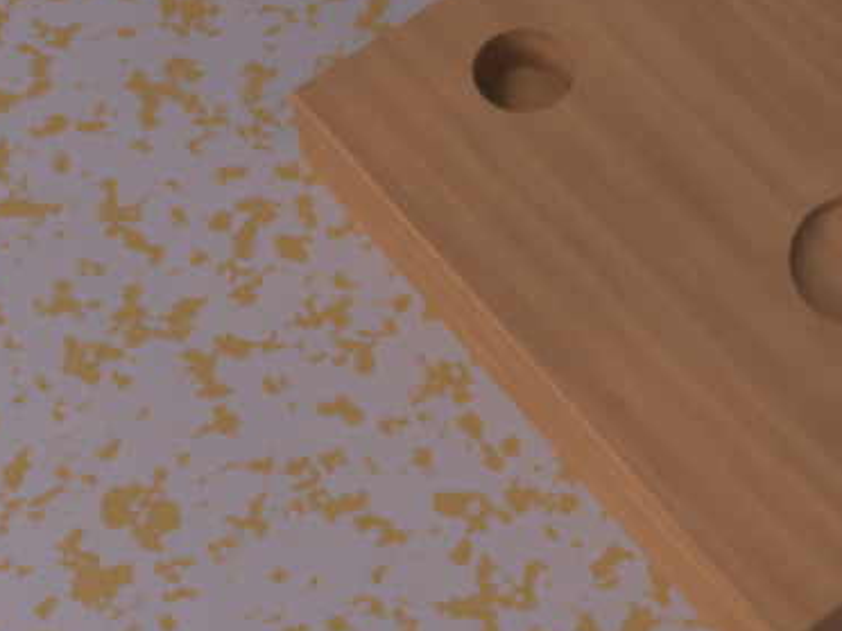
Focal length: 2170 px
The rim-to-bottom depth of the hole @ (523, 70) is 0.4 inches.
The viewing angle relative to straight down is 30 deg.
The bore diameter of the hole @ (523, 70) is 0.7 inches.
